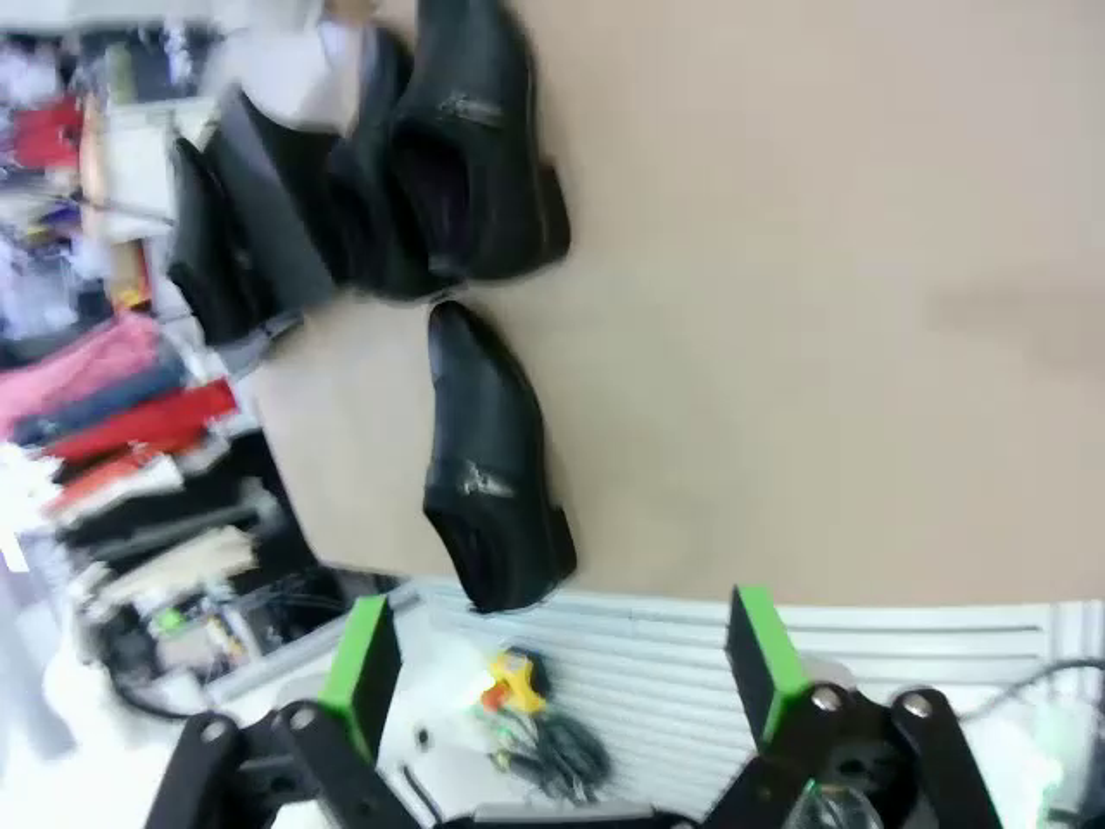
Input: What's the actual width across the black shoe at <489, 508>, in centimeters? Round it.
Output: approx. 10 centimeters
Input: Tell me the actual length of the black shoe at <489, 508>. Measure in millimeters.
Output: approx. 269 millimeters
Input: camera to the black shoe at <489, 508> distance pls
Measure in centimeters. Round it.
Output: approx. 50 centimeters
